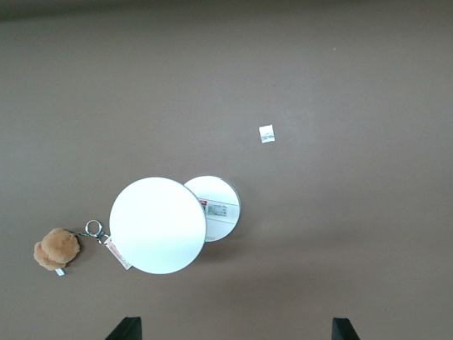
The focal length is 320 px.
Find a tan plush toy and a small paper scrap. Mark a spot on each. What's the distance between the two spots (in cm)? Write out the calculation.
Tan plush toy: at (58, 247), depth ≈ 57.3 cm
Small paper scrap: at (266, 131), depth ≈ 58.7 cm
Difference across the image ≈ 42.7 cm
Depth difference = 58.7 − 57.3 = 1.4 cm
Straight-line distance = √(difference across the image² + depth difference²) = √(42.7² + 1.4²) = 42.7 cm
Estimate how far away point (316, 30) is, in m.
0.569
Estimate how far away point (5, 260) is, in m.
0.613
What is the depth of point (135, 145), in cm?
59.1
